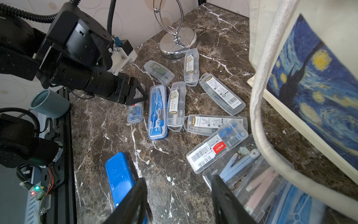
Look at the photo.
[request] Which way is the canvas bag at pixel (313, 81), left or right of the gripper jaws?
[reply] Right.
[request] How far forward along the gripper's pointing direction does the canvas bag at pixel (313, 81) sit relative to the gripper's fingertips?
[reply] Approx. 9.0 cm.
